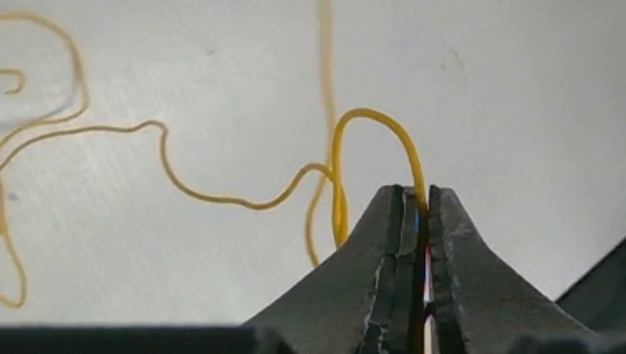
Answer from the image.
- farther from camera (the spot at (390,169) vs the spot at (57,316)): spot at (390,169)
- the spot at (467,162) depth (from camera) (inches): 22
- the spot at (78,106) camera depth (inches): 16
